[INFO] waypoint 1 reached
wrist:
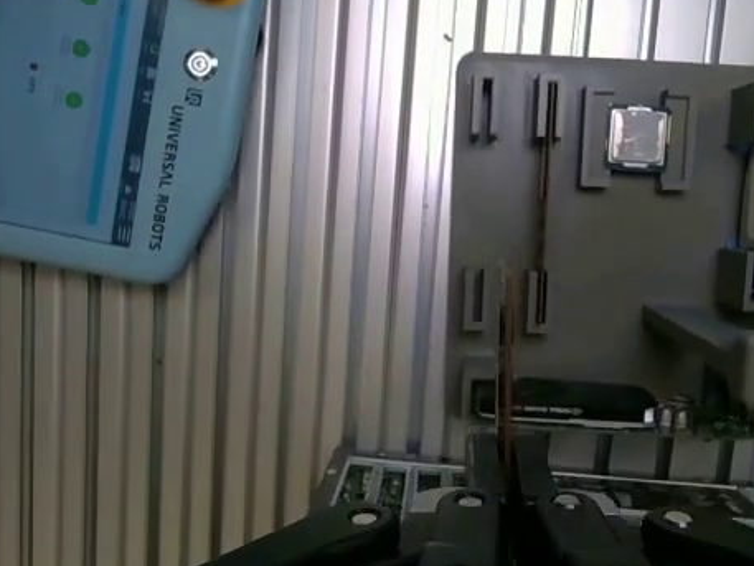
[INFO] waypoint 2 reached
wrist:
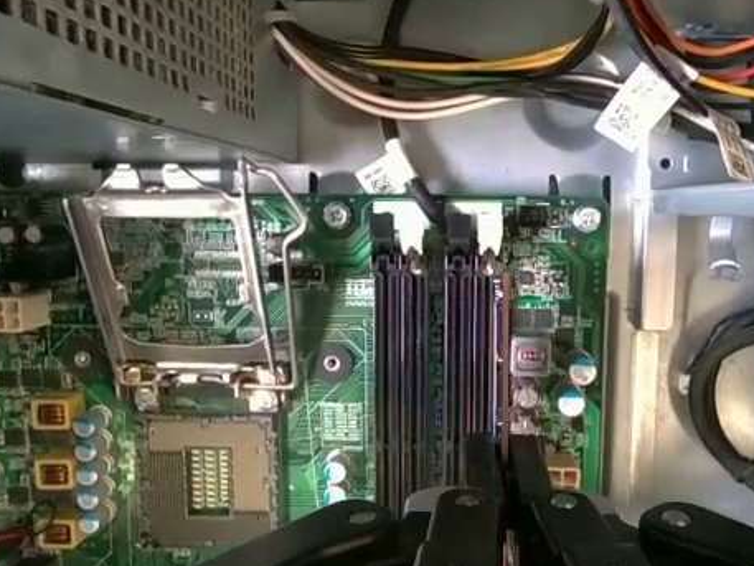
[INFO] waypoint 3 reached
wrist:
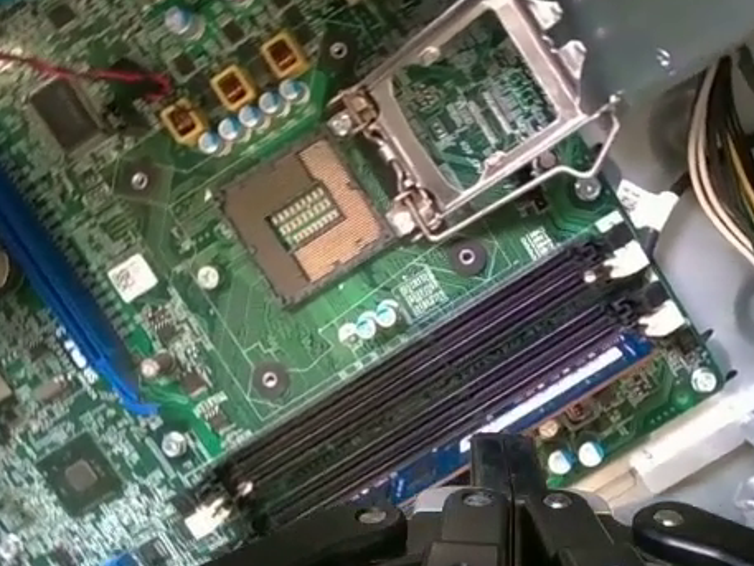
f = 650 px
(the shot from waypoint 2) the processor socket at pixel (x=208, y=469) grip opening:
4.1 centimetres
